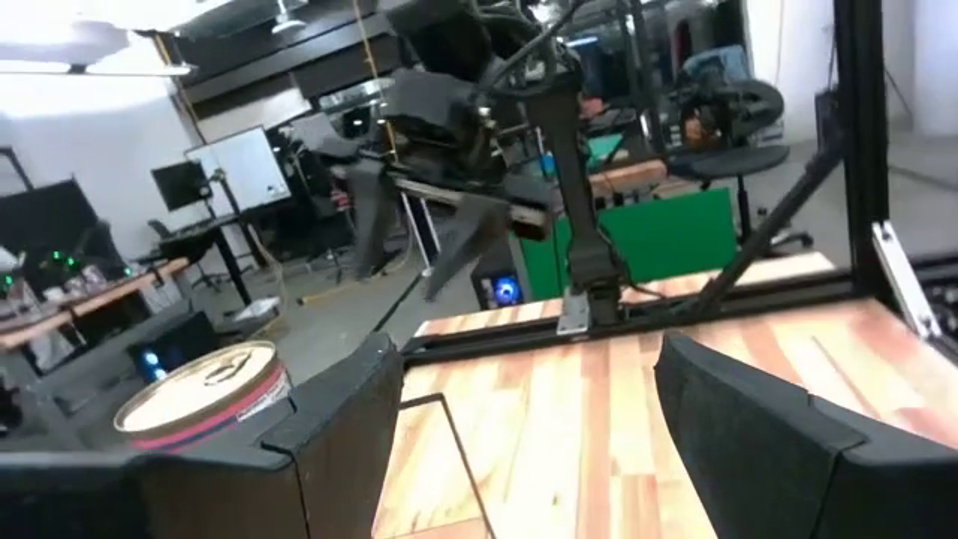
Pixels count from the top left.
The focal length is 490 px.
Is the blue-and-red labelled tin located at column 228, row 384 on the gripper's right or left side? Left.
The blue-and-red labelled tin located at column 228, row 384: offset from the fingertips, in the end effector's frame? 151 mm to the left, 92 mm down, 131 mm forward.
